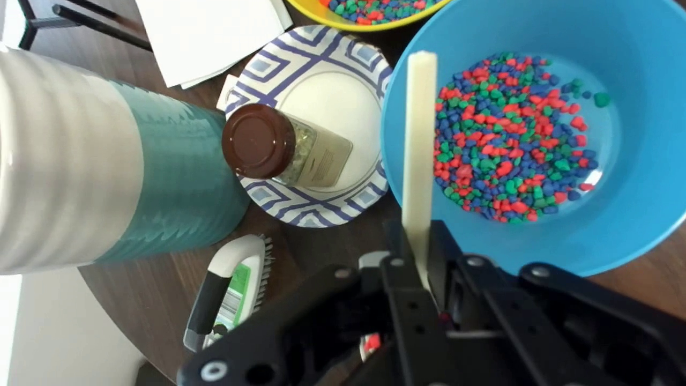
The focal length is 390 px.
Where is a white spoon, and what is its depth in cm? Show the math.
Position in the image: (419, 145)
Edge pixels: (404, 171), (433, 172)
Size in the image = sqrt((433 - 404)**2 + (172 - 171)**2) = 29 px
Real size ~ 1.1 cm
Depth = focal length * real size / size in the image = 390 * 1.1 / 29 = 14.8 cm
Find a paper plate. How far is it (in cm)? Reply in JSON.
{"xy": [343, 88], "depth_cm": 32.4}
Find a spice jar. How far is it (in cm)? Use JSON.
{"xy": [258, 141], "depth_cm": 23.0}
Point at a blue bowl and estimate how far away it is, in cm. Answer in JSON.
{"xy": [627, 236], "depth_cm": 21.9}
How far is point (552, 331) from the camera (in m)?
0.09
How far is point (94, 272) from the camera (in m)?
0.43
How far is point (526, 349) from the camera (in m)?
0.08
